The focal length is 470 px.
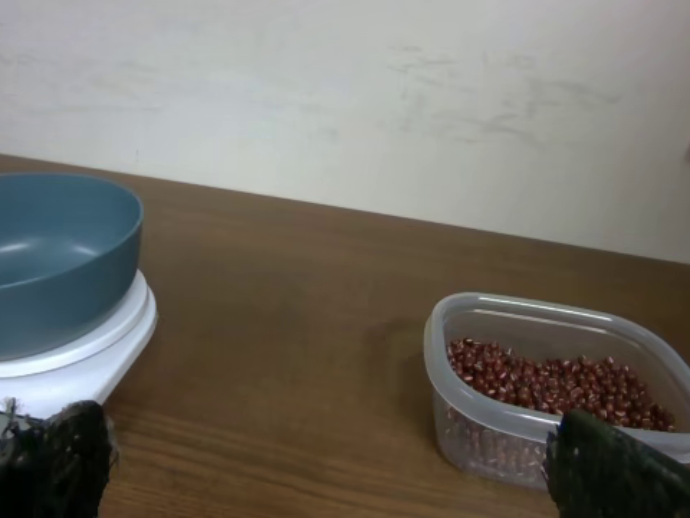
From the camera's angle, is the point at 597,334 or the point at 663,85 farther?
the point at 663,85

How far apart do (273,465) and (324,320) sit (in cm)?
15.3

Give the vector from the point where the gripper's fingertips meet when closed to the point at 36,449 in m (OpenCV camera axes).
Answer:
(-0.047, -0.004, -0.022)

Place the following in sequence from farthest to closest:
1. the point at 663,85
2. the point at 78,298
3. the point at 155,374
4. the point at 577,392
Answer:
the point at 663,85, the point at 155,374, the point at 577,392, the point at 78,298

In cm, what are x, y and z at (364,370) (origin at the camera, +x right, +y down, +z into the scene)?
(1.5, 8.6, 36.1)

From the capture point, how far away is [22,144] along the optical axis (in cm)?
64.8

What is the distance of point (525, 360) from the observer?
33.1cm

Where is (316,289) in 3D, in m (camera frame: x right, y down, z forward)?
(-0.027, 0.030, 0.453)

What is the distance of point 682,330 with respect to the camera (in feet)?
1.543

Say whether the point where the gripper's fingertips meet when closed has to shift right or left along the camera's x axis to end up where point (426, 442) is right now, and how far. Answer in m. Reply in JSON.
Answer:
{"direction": "right", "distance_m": 0.056}

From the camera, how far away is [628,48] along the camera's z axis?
503mm

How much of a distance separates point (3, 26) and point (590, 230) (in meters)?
0.790

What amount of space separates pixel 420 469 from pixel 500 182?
406 mm

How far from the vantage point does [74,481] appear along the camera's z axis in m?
0.082

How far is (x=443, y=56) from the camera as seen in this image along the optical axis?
530 mm

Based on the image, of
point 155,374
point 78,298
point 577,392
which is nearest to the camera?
point 78,298

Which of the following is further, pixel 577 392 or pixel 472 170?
pixel 472 170

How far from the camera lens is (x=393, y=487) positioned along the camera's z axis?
277 millimetres

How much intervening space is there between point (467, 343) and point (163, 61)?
0.496m

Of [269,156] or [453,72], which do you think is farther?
[269,156]

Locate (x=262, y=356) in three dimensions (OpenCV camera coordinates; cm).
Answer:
(-6.4, 7.5, 36.2)

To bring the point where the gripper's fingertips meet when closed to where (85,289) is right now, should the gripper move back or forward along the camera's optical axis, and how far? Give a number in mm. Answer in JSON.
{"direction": "forward", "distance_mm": 170}

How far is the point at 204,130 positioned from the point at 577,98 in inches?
17.88

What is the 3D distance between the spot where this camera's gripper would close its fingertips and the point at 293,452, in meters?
0.215

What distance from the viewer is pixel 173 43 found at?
55.8 cm

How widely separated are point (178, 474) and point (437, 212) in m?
0.456

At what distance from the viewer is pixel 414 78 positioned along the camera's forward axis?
0.545 m
